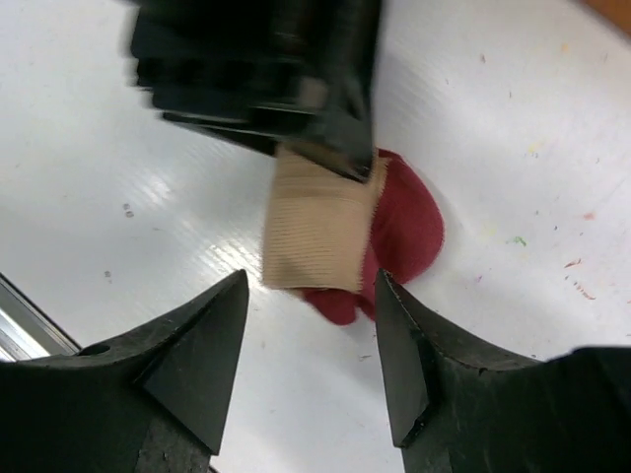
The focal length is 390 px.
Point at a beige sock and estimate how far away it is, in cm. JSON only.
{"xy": [318, 219], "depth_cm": 17.1}
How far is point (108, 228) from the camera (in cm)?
23.2
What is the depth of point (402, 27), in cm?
21.6
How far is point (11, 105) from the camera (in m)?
0.237
